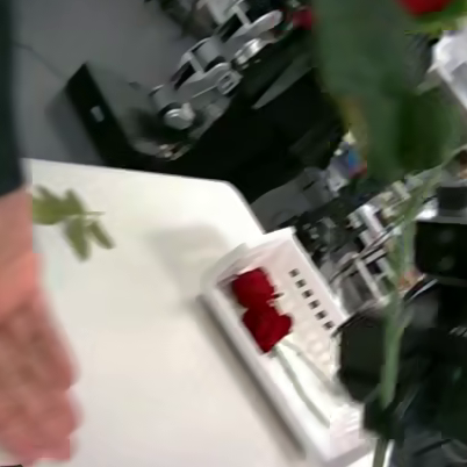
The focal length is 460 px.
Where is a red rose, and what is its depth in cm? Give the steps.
Position in the image: (266, 327)
Edge pixels: (251, 309), (280, 338)
Size in the image = sqrt((280 - 251)^2 + (338 - 309)^2) = 41 px
Actual size ≈ 6.8 cm
Depth = focal length * actual size / size in the image = 460 * 6.8 / 41 = 76.3 cm
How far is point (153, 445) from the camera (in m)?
0.495
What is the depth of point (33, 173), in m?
0.596
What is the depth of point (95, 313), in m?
0.542
